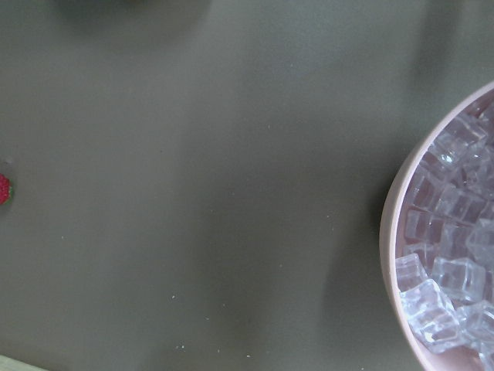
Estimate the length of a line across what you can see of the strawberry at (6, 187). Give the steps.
Real size: about 1.9 cm
Edge pixels: (6, 178), (6, 202)
Size in the image = 202 - 178 = 24 px
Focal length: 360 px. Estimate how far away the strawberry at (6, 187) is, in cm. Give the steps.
Distance = focal length * real size / size in the image = 360 * 1.9 / 24 = 28.5 cm
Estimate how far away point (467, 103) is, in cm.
17.8
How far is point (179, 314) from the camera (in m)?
0.28
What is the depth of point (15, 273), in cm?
28.6
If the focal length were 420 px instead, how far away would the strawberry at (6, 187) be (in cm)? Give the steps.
Distance = focal length * real size / size in the image = 420 * 1.9 / 24 = 33.2 cm
